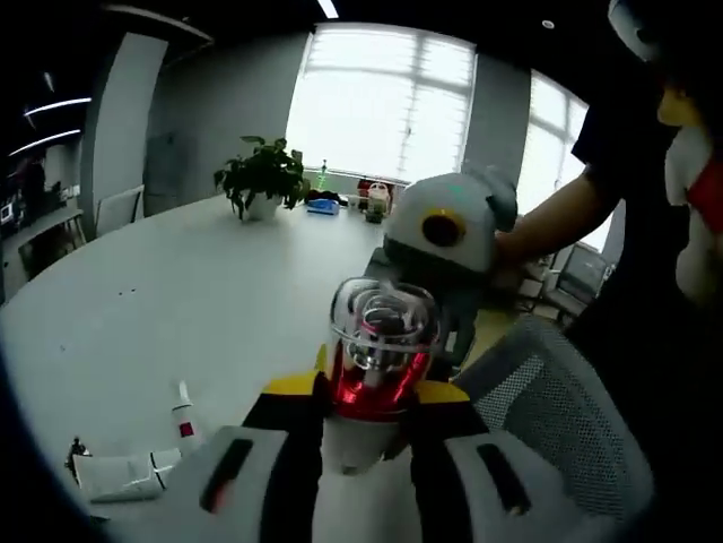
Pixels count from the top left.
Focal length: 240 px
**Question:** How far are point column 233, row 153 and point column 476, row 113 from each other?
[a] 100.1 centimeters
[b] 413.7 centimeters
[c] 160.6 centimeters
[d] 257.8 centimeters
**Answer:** [d] 257.8 centimeters

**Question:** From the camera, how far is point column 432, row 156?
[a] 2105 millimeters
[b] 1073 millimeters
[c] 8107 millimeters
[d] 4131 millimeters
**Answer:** [a] 2105 millimeters

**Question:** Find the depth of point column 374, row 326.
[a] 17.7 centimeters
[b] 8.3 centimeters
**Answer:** [b] 8.3 centimeters

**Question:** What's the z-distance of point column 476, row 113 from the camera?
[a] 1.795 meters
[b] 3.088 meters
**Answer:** [a] 1.795 meters

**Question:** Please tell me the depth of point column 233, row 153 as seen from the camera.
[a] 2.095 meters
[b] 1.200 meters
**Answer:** [a] 2.095 meters

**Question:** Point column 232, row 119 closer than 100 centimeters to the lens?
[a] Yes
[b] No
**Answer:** [b] No

